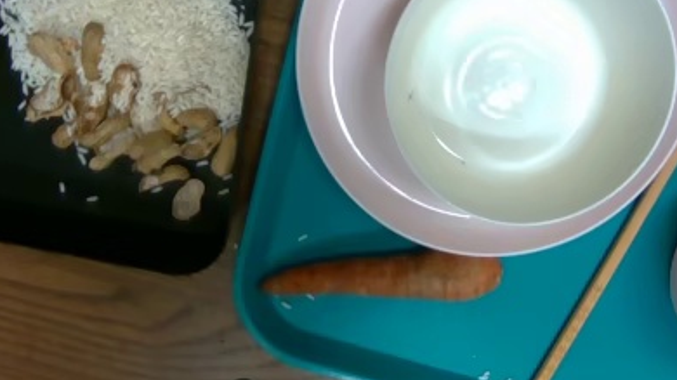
Hey, which is nearer the camera, the spot at (641, 7) or the spot at (542, 16)?
[A] the spot at (641, 7)
[B] the spot at (542, 16)
A

Hey, which is nearer the camera, the spot at (13, 337) or the spot at (422, 240)?
[A] the spot at (13, 337)
[B] the spot at (422, 240)
B

At what distance from the camera does the spot at (361, 375) appear?
[A] 61 cm
[B] 30 cm
B

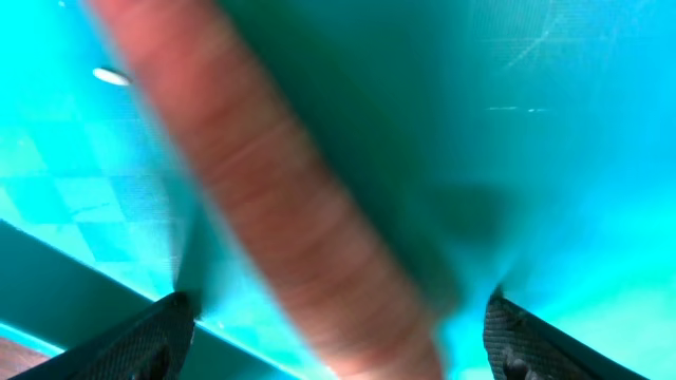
Hey, which is nearer the camera, the spot at (484, 292) or the spot at (86, 111)?
[A] the spot at (484, 292)
[B] the spot at (86, 111)
B

At what distance from the camera does the spot at (0, 211) appear?
[A] 8 cm
[B] 13 cm
[C] 5 cm
[D] 3 cm
A

